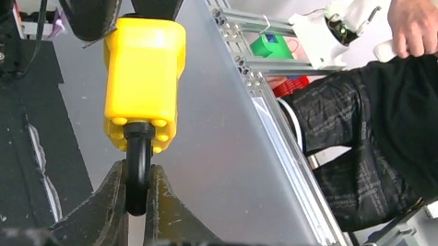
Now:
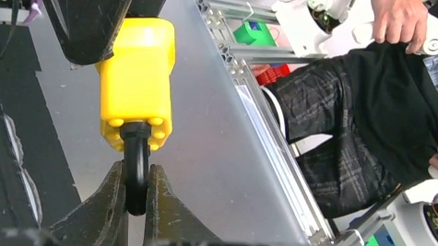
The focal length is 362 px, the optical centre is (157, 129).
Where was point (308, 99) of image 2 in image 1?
[325, 111]
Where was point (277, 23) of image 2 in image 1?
[294, 35]
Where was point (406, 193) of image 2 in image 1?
[428, 207]
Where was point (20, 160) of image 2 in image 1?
[43, 168]
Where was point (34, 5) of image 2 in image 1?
[58, 20]
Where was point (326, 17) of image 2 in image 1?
[344, 29]
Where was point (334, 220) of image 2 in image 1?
[354, 234]
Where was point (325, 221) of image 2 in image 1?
[342, 234]
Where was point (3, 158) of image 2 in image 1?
[27, 165]
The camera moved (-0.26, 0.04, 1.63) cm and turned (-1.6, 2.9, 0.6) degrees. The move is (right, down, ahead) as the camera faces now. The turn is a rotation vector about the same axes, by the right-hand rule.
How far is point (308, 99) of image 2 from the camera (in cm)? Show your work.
Match in image 1: (325, 111)
Lens distortion: small
Without the rotation = (325, 111) rotated by (1.6, -2.9, -0.6) degrees = (303, 100)
Parallax in x = 303 - 308 = -5 px, too small to triangulate
Depth ≈ 84.8 cm
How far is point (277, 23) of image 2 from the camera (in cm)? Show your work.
Match in image 1: (294, 35)
Lens distortion: small
Without the rotation = (294, 35) rotated by (1.6, -2.9, -0.6) degrees = (273, 25)
Parallax in x = 273 - 277 = -4 px, too small to triangulate
Depth ≈ 89.9 cm
